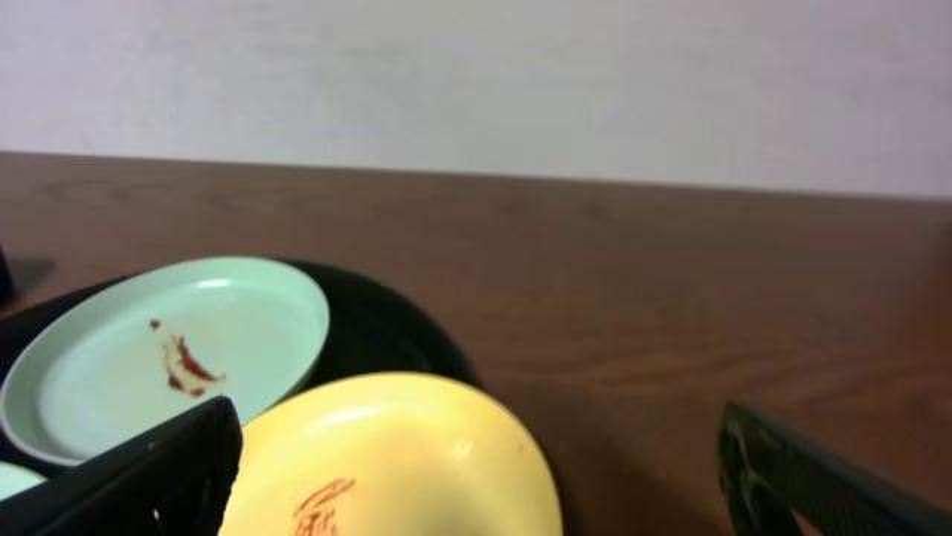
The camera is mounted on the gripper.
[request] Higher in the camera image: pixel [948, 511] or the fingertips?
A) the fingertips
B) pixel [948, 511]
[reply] A) the fingertips
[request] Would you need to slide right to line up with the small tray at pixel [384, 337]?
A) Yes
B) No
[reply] B) No
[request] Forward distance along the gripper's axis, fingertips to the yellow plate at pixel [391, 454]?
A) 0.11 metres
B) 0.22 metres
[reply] A) 0.11 metres
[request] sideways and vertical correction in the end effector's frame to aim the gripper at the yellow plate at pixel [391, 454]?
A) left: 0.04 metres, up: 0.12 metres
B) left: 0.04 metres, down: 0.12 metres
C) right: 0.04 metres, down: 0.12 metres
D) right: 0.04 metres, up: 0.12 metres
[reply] B) left: 0.04 metres, down: 0.12 metres
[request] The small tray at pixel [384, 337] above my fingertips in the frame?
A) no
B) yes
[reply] B) yes
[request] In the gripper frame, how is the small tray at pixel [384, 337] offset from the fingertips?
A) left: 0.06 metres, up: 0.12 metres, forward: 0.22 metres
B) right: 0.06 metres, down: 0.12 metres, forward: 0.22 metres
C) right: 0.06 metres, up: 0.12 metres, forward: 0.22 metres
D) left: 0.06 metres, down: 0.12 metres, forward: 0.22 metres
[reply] D) left: 0.06 metres, down: 0.12 metres, forward: 0.22 metres
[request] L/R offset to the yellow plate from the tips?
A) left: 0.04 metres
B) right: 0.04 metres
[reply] A) left: 0.04 metres
